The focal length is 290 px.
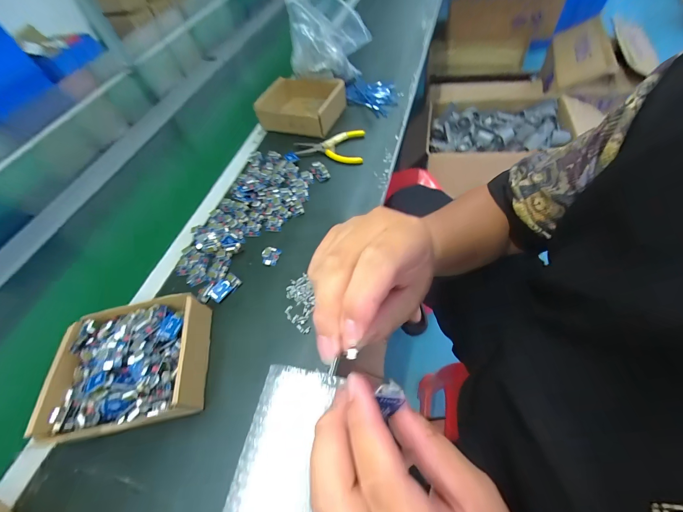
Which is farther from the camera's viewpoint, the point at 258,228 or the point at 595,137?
the point at 258,228

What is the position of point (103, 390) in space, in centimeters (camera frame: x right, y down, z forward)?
(-27.3, 15.5, 33.4)

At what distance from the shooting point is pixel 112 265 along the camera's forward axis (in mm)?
901

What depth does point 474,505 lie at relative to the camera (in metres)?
0.135

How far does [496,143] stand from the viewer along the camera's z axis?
41.99 inches

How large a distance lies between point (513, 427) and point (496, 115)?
1225 mm

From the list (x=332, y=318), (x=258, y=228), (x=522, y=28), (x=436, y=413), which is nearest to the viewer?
(x=332, y=318)

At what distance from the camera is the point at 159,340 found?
0.362 meters

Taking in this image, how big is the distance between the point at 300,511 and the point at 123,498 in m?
0.213

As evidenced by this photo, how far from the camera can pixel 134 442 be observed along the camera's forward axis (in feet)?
1.135

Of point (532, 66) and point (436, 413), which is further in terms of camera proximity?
point (532, 66)

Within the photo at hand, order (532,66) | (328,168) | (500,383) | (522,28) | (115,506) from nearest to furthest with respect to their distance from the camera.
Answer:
(115,506) < (500,383) < (328,168) < (522,28) < (532,66)

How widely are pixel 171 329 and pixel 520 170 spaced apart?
487mm

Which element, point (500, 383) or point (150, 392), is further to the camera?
point (500, 383)

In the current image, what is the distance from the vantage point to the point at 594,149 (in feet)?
0.913

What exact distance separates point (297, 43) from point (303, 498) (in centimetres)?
82.7

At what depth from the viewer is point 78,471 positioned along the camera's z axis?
33.3 centimetres

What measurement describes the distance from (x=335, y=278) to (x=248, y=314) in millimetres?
319

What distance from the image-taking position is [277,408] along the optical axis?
307mm

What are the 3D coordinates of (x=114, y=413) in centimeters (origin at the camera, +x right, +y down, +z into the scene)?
(-26.0, 18.0, 33.2)

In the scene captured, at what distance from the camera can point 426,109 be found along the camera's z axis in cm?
135.1

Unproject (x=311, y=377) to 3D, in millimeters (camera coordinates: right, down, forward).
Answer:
(-33, 134, 321)

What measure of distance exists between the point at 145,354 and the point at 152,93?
53.70 inches
